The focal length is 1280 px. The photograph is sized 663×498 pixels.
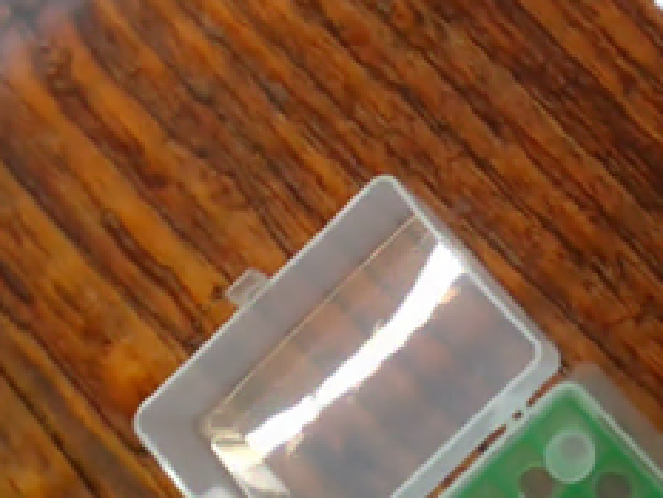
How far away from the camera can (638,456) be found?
0.395 meters

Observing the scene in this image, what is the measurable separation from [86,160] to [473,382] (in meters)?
0.203

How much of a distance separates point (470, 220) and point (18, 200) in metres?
0.199

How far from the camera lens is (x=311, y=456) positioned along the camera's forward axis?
0.500 m

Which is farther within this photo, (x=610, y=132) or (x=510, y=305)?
(x=610, y=132)

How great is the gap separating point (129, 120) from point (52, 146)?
36 millimetres

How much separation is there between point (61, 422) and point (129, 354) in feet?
0.140

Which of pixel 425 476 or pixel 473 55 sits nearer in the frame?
pixel 425 476

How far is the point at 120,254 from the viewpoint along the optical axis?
1.898ft

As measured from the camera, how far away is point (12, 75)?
0.590 m

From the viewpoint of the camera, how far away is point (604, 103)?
1.725 feet

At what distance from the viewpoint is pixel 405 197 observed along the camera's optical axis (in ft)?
1.451

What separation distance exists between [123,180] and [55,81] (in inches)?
2.07

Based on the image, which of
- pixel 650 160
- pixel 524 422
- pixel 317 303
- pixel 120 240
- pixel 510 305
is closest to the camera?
pixel 524 422

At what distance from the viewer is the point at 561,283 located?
531mm

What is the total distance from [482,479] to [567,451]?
3.2 cm

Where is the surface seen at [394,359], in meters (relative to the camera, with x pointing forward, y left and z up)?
(0.495, -0.024, -0.043)

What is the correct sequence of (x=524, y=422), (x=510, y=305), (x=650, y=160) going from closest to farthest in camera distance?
(x=524, y=422), (x=510, y=305), (x=650, y=160)

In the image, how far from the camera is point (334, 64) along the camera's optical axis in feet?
1.818

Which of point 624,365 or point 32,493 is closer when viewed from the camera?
point 624,365

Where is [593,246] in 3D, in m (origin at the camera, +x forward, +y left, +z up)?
(0.528, -0.109, 0.001)

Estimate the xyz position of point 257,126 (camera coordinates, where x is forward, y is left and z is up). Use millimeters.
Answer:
(563, 31, 52)

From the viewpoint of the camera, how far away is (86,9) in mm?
581
